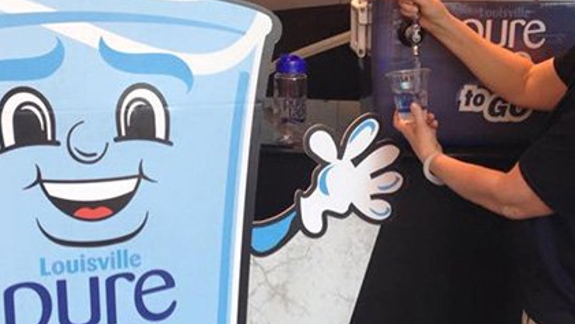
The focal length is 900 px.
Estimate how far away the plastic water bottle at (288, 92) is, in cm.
181.2
